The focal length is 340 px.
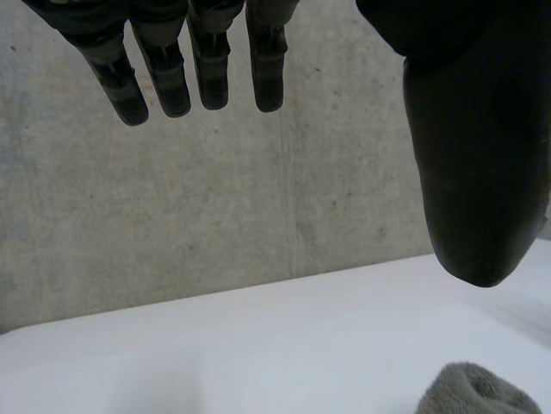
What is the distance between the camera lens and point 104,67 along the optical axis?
0.370 ft

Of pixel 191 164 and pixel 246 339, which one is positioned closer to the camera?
pixel 246 339

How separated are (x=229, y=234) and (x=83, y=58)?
1.309 ft

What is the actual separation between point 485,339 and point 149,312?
1.817 ft

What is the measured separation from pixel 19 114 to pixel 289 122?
46.8 centimetres

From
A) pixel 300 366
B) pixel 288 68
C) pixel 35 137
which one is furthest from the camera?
pixel 288 68

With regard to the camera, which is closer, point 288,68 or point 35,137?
point 35,137

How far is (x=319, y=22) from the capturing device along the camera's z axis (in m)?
0.66

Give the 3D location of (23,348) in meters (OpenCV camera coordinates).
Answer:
(-0.405, 0.221, 0.538)

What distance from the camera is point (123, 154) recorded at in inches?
23.80

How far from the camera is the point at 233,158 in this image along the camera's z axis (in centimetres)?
65.7

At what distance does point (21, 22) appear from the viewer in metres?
0.53

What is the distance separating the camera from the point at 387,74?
0.71 m

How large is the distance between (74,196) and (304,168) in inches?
17.04

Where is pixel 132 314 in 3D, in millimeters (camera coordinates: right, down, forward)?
(-266, 193, 621)

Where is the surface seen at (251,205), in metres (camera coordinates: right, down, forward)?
(-0.049, -0.008, 0.682)

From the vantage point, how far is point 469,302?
58.6cm

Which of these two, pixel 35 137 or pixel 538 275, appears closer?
pixel 35 137

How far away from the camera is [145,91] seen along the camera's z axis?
1.960ft

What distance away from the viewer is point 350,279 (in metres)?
0.71

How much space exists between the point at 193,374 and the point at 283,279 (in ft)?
1.01

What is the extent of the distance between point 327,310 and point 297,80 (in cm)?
43.8

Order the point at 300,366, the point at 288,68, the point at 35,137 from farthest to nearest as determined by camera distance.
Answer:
the point at 288,68
the point at 35,137
the point at 300,366
